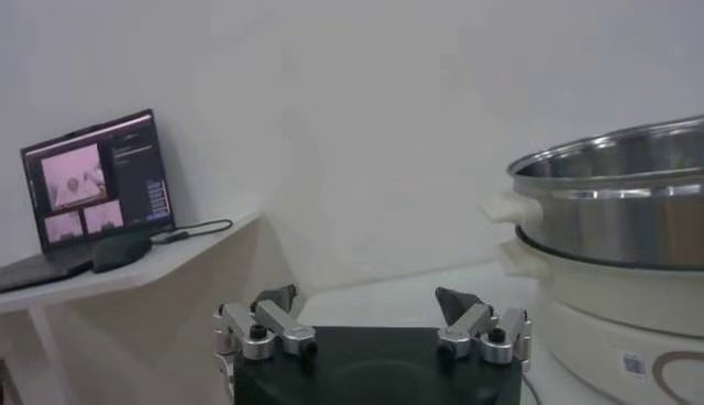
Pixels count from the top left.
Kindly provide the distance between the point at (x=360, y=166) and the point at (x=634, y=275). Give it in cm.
50.6 centimeters.
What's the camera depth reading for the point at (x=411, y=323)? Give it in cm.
56.7 centimeters.
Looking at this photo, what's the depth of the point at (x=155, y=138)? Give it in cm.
74.9 centimeters.
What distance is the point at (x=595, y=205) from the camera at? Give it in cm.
29.1 centimeters.
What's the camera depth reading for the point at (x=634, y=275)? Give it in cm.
27.9 centimeters.
